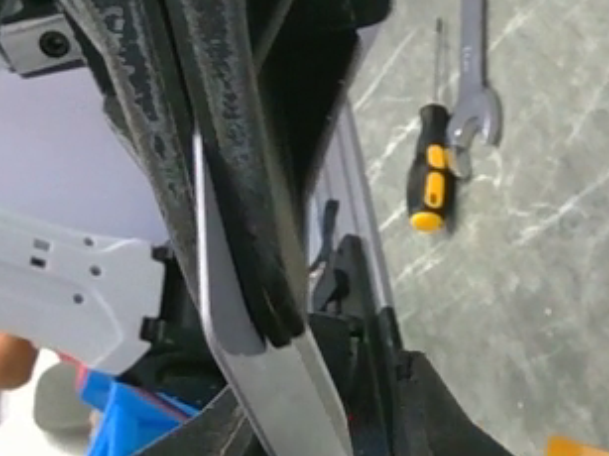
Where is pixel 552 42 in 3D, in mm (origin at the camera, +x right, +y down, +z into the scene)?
(127, -95, 434)

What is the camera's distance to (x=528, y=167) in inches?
16.75

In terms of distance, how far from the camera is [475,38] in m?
0.508

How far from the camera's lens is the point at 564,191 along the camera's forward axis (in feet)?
1.288

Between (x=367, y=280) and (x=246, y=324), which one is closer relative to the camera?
(x=246, y=324)

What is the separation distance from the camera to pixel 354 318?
0.553m

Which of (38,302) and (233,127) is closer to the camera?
(233,127)

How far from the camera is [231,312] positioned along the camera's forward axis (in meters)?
0.106

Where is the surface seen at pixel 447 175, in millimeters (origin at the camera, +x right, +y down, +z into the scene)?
(83, -30, 490)

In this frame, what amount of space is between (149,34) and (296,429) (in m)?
0.054

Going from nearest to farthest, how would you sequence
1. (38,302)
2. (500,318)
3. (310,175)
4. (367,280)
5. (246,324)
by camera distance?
1. (246,324)
2. (310,175)
3. (500,318)
4. (38,302)
5. (367,280)

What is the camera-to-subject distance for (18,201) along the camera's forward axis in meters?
0.797

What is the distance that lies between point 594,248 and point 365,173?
0.290m

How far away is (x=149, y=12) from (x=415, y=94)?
1.573 ft

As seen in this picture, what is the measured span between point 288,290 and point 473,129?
15.65 inches

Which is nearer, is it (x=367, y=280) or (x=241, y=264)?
(x=241, y=264)

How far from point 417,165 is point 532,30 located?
0.323 ft

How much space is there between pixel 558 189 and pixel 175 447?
1.088 ft

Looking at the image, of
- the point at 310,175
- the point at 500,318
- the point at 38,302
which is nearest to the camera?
the point at 310,175

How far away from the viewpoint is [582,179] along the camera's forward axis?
1.252 ft

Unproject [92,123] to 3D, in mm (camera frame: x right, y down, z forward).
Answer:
(-181, -89, 762)

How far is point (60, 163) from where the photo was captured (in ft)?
2.567

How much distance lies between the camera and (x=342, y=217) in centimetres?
64.3
